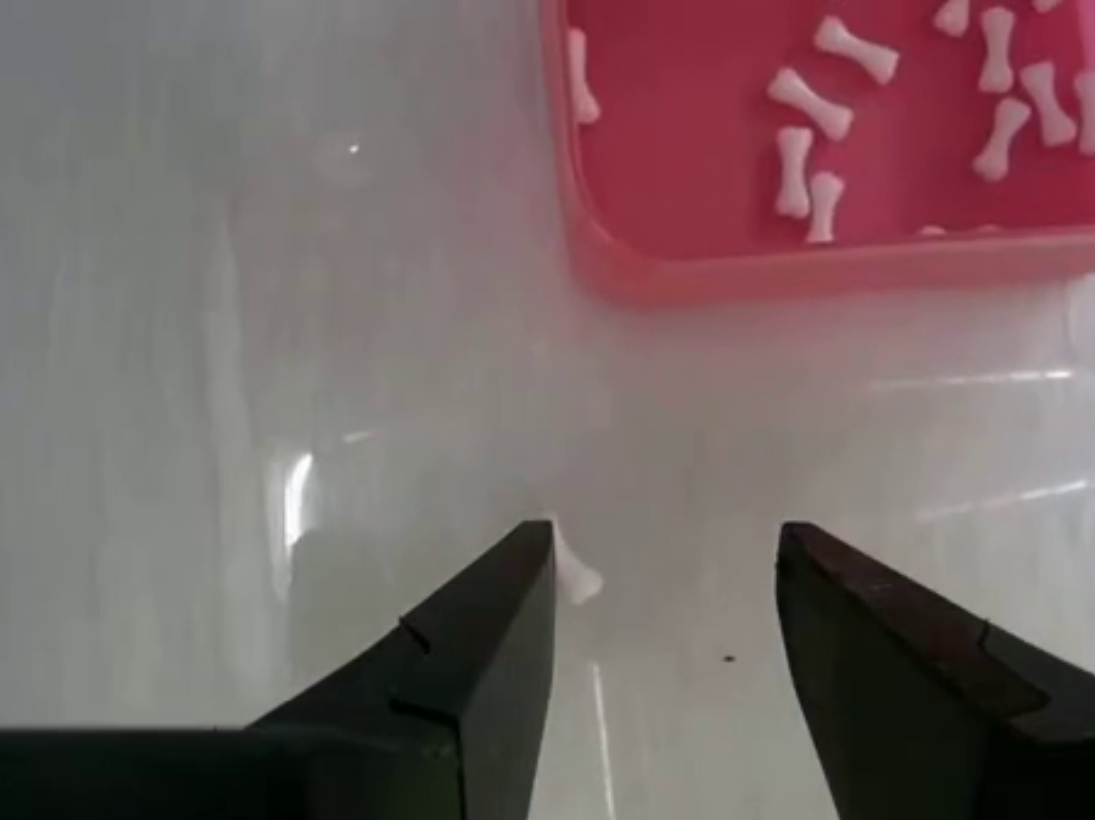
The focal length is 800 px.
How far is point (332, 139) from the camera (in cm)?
20.3
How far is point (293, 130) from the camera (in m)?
0.201
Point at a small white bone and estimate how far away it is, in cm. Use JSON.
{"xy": [792, 93], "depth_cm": 21.8}
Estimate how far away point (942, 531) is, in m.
0.221
